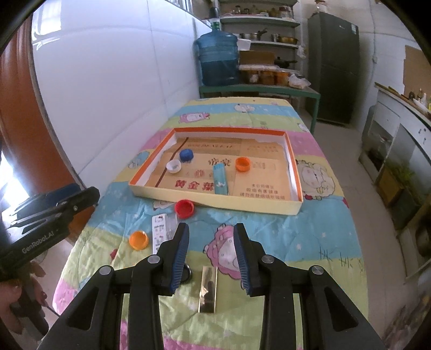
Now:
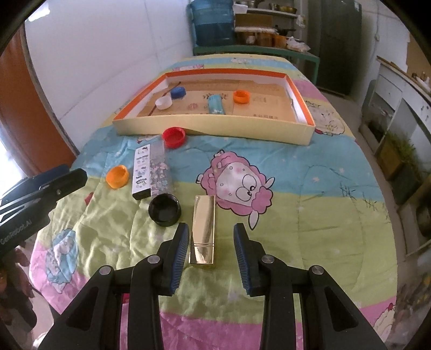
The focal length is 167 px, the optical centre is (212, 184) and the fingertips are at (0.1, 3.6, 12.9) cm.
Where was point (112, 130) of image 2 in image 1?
[128, 189]
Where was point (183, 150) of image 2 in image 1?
[192, 221]
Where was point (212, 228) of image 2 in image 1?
[215, 286]
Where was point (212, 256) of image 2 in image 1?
[214, 305]
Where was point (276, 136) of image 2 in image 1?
[269, 210]
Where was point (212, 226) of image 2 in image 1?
[215, 285]
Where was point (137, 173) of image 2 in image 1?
[156, 241]
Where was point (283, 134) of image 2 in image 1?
[275, 209]
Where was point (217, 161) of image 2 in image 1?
[219, 234]
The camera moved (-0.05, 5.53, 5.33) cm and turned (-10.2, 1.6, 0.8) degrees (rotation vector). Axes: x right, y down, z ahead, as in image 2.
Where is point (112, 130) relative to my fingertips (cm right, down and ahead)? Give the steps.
In image 1: (128, 189)
Lens distortion: too large to triangulate
Estimated depth ≈ 25.7 cm
Right of the camera ≈ -18.5 cm
Down from the camera ≈ -9.9 cm
From the fingertips = (right, down, depth) − fingertips = (-18.5, -9.9, 25.7) − (0.1, 3.6, 12.9) = (-18.6, -13.5, 12.8) cm
Is that point where the fingertips would close? no
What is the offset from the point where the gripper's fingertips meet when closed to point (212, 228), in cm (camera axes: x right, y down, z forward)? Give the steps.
In image 1: (215, 286)
Lens distortion: too large to triangulate
Estimated depth ≈ 12.5 cm
Right of the camera = (x − centre x) × depth / focal length = (212 − 212) × 12.5 / 167 = 0.0 cm
Down from the camera = (y − centre y) × depth / focal length = (228 − 184) × 12.5 / 167 = 3.3 cm
From the fingertips = (right, down, depth) − fingertips = (0.0, 3.3, 12.5) − (0.1, 3.6, 12.9) = (-0.1, -0.3, -0.4) cm
Is that point where the fingertips would close? yes
